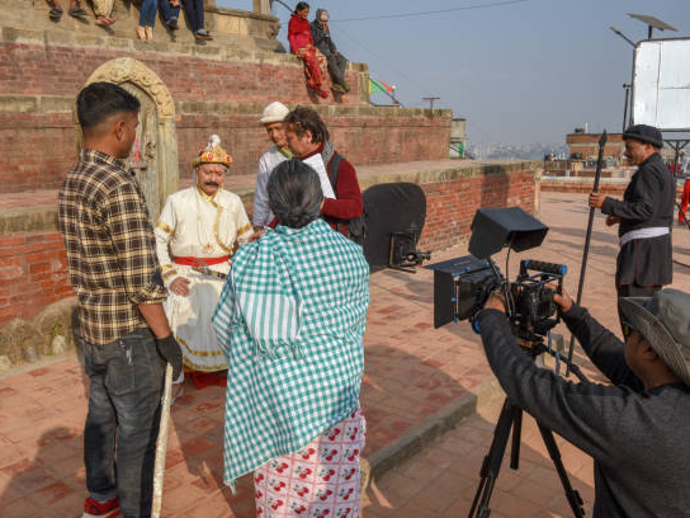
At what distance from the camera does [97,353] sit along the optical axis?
7.91 ft

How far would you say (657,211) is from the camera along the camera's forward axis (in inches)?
168

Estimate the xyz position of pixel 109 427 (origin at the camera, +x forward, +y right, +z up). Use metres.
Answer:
(2.59, -1.06, -0.76)

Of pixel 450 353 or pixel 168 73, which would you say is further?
pixel 168 73

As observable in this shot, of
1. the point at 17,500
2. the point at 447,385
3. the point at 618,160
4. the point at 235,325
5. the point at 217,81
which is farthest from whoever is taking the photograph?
the point at 618,160

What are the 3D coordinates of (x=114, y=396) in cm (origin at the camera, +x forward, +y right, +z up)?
(243, -98, -58)

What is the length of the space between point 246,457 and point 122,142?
4.49 ft

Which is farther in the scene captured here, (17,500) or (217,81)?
(217,81)

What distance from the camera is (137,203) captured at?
228 centimetres

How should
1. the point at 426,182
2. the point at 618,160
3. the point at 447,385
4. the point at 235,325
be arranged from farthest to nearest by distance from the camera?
1. the point at 618,160
2. the point at 426,182
3. the point at 447,385
4. the point at 235,325

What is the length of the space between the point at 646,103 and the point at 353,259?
10.8 m

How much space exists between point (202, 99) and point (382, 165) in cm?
371

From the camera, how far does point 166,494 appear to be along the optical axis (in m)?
3.00

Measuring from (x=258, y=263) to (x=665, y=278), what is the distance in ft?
11.3

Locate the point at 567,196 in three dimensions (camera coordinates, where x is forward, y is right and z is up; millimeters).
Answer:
(20130, 7776, 2194)

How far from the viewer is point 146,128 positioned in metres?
5.30

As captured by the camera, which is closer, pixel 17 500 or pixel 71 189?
pixel 71 189

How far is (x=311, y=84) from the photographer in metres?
12.2

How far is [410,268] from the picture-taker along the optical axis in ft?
24.7

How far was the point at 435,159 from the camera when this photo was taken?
1364cm

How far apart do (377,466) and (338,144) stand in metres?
8.51

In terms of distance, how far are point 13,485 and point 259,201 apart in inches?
91.7

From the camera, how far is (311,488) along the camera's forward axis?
222 cm
